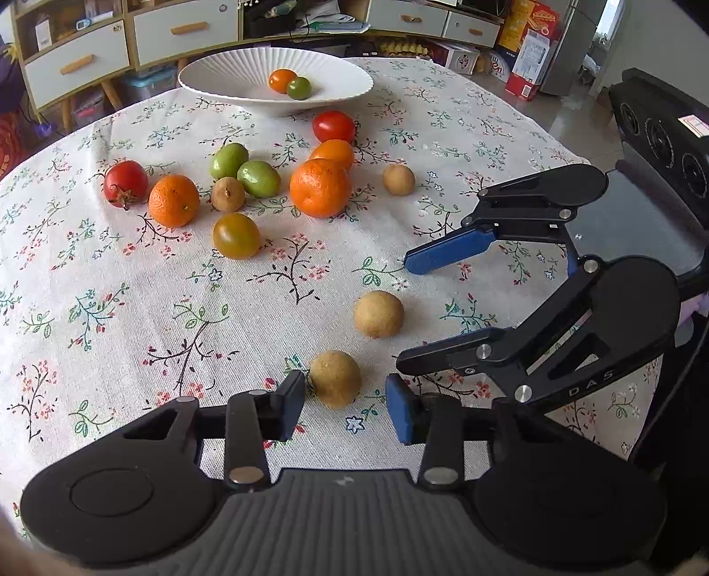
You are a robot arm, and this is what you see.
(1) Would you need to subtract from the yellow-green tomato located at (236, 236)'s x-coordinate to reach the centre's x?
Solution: no
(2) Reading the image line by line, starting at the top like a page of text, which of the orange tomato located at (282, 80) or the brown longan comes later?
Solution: the brown longan
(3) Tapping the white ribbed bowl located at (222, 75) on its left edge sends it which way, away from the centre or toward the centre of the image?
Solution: toward the centre
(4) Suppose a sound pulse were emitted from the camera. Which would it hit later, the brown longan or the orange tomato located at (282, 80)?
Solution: the orange tomato
